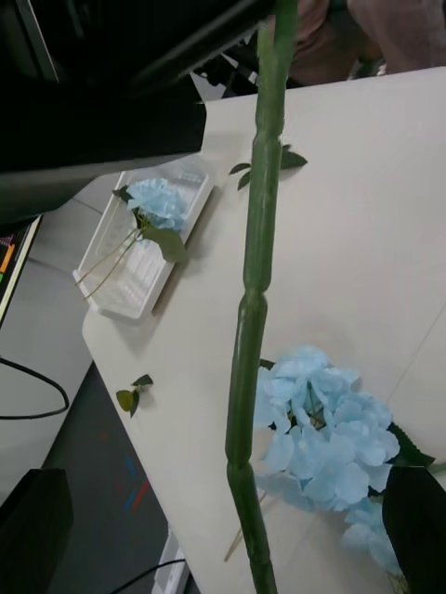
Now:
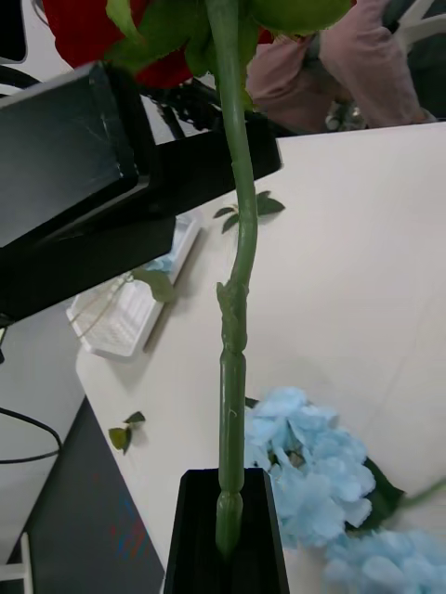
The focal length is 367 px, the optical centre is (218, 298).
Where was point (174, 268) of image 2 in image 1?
[186, 227]
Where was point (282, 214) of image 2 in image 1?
[303, 169]
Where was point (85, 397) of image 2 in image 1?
[92, 362]
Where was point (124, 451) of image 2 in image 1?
[131, 414]
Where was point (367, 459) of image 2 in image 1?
[392, 424]
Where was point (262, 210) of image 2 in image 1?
[283, 163]
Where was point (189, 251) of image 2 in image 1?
[201, 211]
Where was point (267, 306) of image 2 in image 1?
[285, 266]
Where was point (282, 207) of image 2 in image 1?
[304, 161]
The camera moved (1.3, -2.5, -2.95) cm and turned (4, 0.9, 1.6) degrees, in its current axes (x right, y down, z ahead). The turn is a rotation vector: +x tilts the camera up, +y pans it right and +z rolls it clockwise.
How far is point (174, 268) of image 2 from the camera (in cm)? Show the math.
Match in image 1: (186, 227)
Lens distortion: small
Without the rotation = (186, 227) rotated by (-4, -0.9, -1.6) degrees = (179, 254)
Shift in y = 254 - 268 = -14 px
Pixels from centre = 254 - 298 = -44 px
Depth = (focal length * move down - pixels from centre * move ahead) / shift = (367 * (-2.5) - (-44) * (-2.95)) / (-14) = (-917.5 - 129.8) / (-14) = -1047.3 / (-14) = 74.8 cm
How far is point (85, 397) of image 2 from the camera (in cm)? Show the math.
Match in image 1: (92, 362)
Lens distortion: small
Without the rotation = (92, 362) rotated by (-4, -0.9, -1.6) degrees = (86, 393)
Shift in y = 393 - 397 = -4 px, too small to triangulate
Depth by eye ~ 265.4 cm
